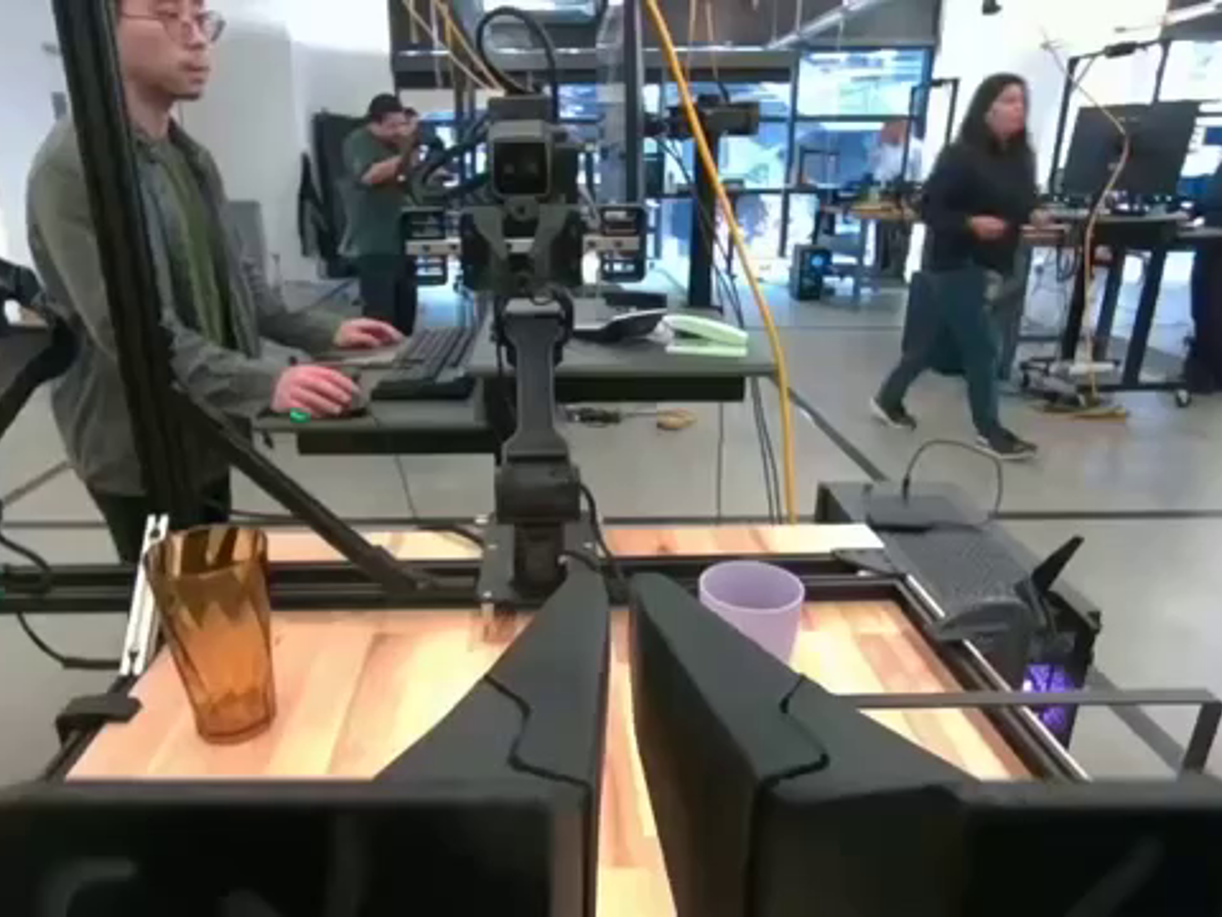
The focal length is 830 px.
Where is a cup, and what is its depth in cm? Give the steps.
Position in the image: (207, 561)
Edges: (204, 528), (216, 742)
Apparent size = √((216 - 204)² + (742 - 528)²) = 214 px
True size ≈ 17.0 cm
Distance from the camera = focal length × true size / apparent size = 830 × 17.0 / 214 = 65.9 cm
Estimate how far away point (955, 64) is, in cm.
492.8
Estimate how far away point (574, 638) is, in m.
0.085
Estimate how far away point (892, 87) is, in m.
5.106
